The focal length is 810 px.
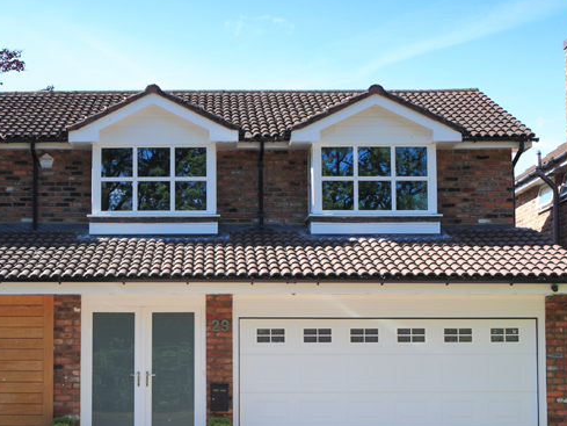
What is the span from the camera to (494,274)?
11.8 m

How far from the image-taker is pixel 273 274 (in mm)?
11332

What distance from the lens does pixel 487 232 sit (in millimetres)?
13957

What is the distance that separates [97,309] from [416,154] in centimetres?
599

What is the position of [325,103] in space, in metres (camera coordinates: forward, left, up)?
(16.04, -0.77, 2.07)

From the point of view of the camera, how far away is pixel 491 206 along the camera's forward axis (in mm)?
14457

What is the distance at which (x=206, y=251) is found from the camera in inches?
487

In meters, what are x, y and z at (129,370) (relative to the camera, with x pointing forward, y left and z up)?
(11.83, 2.28, -2.34)

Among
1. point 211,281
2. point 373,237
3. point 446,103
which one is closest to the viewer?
point 211,281

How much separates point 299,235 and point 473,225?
3.08m

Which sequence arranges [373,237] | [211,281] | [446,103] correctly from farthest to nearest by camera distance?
[446,103]
[373,237]
[211,281]

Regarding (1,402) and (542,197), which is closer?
(1,402)

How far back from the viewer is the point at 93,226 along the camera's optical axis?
43.8 feet

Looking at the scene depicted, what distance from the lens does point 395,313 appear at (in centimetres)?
1230

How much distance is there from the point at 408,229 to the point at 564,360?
313 centimetres

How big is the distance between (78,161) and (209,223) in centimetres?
258

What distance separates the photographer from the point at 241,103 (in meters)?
16.1

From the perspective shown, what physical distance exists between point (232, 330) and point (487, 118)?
6329 mm

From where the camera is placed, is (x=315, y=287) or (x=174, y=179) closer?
(x=315, y=287)

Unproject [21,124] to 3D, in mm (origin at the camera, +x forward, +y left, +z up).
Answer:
(14218, 4655, 1584)

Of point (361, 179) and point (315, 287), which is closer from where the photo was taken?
point (315, 287)

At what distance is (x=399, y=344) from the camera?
40.2 feet

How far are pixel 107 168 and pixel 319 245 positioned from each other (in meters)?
3.86
